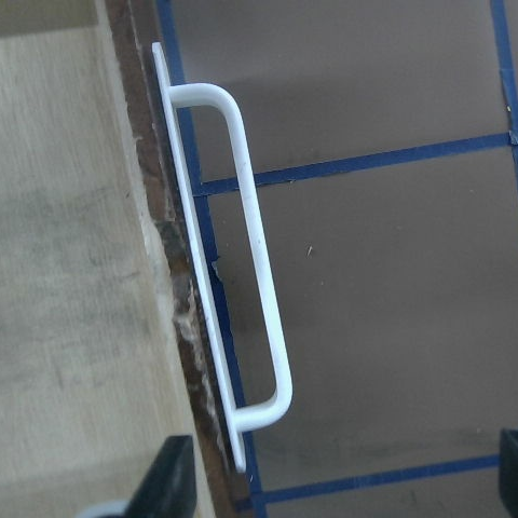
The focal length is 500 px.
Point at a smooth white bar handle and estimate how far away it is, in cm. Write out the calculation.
Location: (255, 416)
Edge pixels: (197, 83), (262, 426)
Apparent size = √((262 - 197)² + (426 - 83)²) = 349 px
True size ≈ 16.9 cm
Depth = focal length · true size / apparent size = 500 · 16.9 / 349 = 24.2 cm
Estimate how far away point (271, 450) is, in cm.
38.6
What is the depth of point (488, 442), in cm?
38.3
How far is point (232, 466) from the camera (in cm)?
22.7
